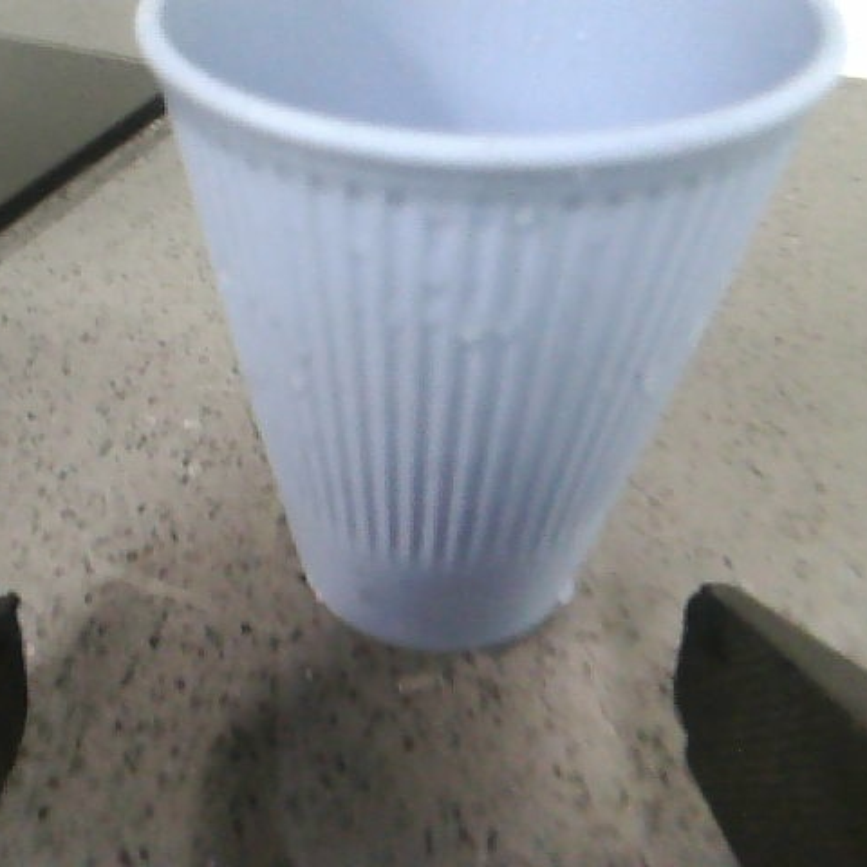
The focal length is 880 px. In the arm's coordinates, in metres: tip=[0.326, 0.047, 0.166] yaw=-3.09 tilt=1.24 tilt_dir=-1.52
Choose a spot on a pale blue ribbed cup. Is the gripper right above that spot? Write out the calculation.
Pale blue ribbed cup: pixel (483, 208)
Going straight down, the gripper lands at: (372, 806)
Offset right in the picture: about 0.012 m
Offset up in the picture: about 0.004 m
Picture right, in the arm's axes = (cos(yaw), sin(yaw)) = (cos(-3.09), sin(-3.09)) = (-0.999, -0.052)
Picture up, in the arm's axes = (-sin(yaw), cos(yaw)) = (0.052, -0.999)
Move = offset right * picture right + offset up * picture up = 0.012 * (-0.999, -0.052) + 0.004 * (0.052, -0.999) = (-0.012, -0.005) m
Goal = tip + move = (0.326, 0.047) + (-0.012, -0.005) = (0.314, 0.042) m
Distance to move = sqrt((-0.012)^2 + (-0.005)^2) = 0.013 m
Lined up (within 0.02 m)? 0.013 < 0.02, so yes
